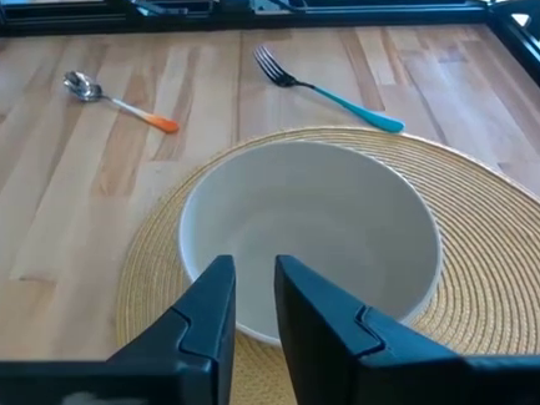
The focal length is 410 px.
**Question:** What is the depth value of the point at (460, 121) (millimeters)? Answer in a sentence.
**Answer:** The point at (460, 121) appears at a camera distance of 460 millimetres.

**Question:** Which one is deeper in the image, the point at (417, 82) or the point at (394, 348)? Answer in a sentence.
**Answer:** In this photo, of the point at (394, 348) and the point at (417, 82), the more distant one is the point at (417, 82).

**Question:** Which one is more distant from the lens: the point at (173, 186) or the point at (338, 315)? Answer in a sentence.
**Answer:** Between the point at (173, 186) and the point at (338, 315), the object deeper in the scene is the point at (173, 186).

